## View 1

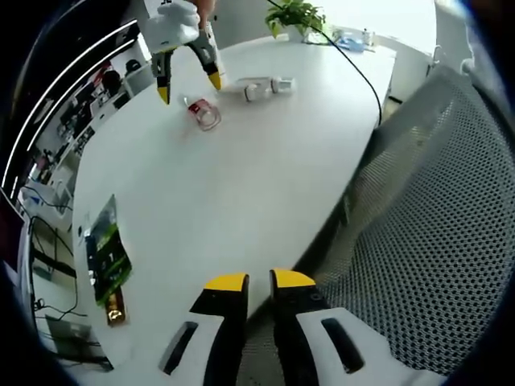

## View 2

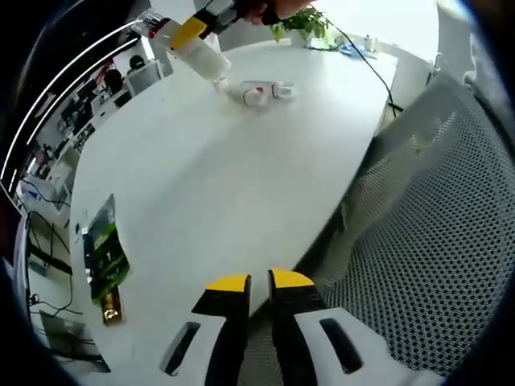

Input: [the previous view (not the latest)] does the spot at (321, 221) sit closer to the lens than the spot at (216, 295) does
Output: No
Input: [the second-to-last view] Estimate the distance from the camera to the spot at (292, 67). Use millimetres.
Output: 384 mm.
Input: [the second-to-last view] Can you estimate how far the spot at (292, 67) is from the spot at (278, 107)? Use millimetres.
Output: Best guess: 259 mm.
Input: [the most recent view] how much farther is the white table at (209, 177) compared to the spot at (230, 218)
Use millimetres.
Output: About 35 mm.
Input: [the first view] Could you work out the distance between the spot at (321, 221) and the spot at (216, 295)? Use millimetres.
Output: Looks like 108 mm.
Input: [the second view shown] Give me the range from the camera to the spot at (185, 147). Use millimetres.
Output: Estimated at 244 mm.
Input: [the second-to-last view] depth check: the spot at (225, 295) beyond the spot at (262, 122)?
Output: No
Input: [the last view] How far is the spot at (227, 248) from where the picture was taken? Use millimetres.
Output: The depth is 149 mm.
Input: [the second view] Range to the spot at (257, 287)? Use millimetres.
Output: It's about 126 mm away.
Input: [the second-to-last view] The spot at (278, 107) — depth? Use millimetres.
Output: It's 256 mm away.
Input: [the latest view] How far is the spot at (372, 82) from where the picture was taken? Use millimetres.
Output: Estimated at 343 mm.
